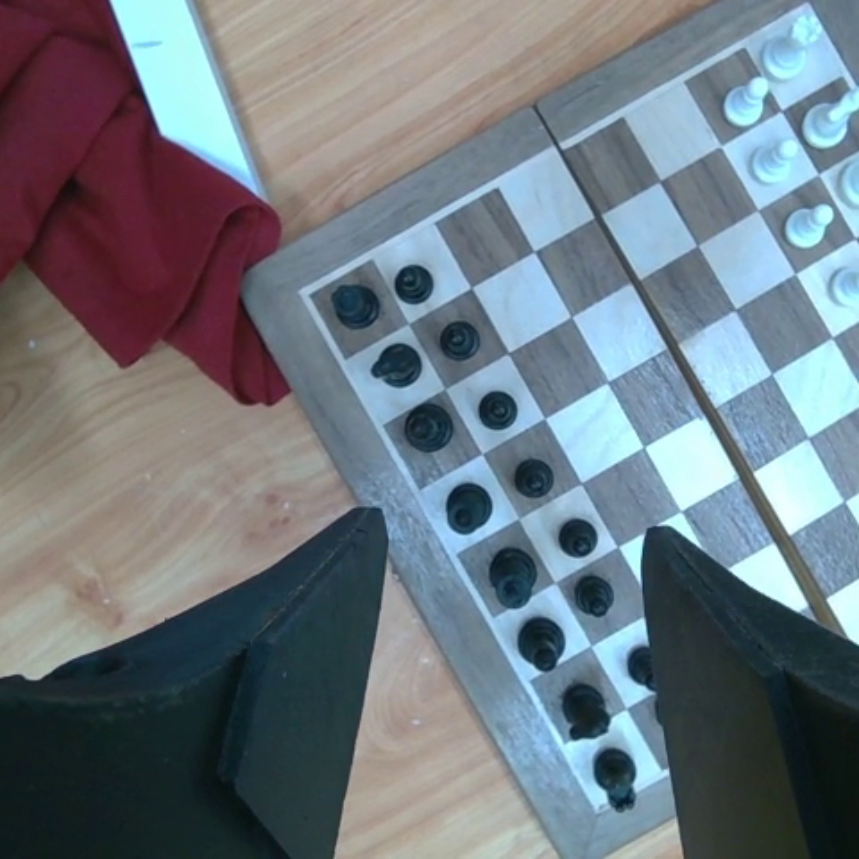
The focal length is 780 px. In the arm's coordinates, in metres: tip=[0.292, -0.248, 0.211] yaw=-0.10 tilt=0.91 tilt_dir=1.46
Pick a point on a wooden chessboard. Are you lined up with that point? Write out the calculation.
Wooden chessboard: at (691, 466)
Where the gripper would land if lowered vertically: (514, 495)
Offset right in the picture ≈ 0.073 m
Offset up in the picture ≈ 0.013 m
Picture right, in the arm's axes = (cos(yaw), sin(yaw)) = (cos(-0.10), sin(-0.10)) = (0.995, -0.100)
Picture up, in the arm's axes = (-sin(yaw), cos(yaw)) = (0.100, 0.995)
Move = offset right × picture right + offset up × picture up = 0.073 × (0.995, -0.100) + 0.013 × (0.100, 0.995) = (0.074, 0.006) m
New position = tip + move = (0.292, -0.248) + (0.074, 0.006) = (0.366, -0.242) m
Length of the move = √(0.074² + 0.006²) = 0.074 m
Lined up (within 0.02 m)? 0.074 ≥ 0.02, so no
